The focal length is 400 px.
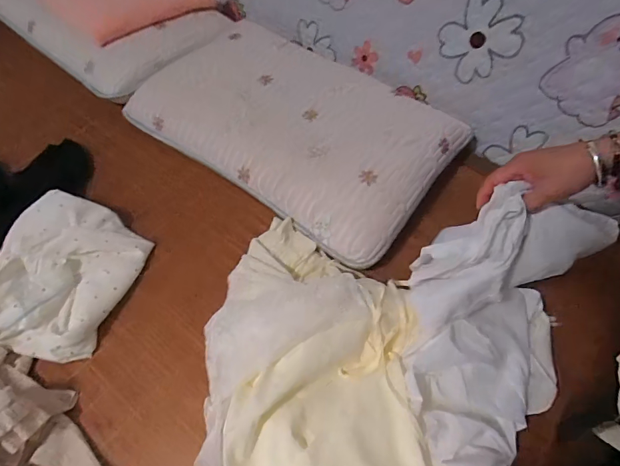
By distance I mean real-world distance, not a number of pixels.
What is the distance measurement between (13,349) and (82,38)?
69.4 cm

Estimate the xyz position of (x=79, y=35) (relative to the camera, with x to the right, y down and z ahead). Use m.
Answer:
(-0.529, -0.449, 0.897)

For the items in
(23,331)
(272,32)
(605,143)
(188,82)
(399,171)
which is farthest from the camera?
(272,32)

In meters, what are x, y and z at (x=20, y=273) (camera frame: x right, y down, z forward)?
(-0.458, 0.064, 0.612)

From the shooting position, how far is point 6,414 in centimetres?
48.4

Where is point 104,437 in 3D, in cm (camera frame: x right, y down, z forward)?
(-29.3, 28.9, 54.8)

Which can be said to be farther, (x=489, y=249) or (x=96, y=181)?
(x=96, y=181)

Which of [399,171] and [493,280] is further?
[399,171]

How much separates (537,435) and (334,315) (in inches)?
13.70

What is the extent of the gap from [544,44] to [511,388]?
616 mm

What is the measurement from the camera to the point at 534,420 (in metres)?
0.605

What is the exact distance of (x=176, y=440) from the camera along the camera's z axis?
55.9 cm

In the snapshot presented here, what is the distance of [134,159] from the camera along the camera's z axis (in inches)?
33.44

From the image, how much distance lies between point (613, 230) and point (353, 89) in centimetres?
57.3

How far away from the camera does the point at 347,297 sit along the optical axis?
1.988 ft

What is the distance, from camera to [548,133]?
80.8cm

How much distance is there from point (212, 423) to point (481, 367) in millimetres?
385

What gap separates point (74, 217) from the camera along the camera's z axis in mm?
685

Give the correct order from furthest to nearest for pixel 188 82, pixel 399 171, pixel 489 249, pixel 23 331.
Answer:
pixel 188 82
pixel 399 171
pixel 23 331
pixel 489 249

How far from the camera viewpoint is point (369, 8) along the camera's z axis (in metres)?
0.919

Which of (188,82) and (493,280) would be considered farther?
(188,82)

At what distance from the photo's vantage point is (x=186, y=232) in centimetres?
76.5

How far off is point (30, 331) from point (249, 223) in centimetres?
39.7
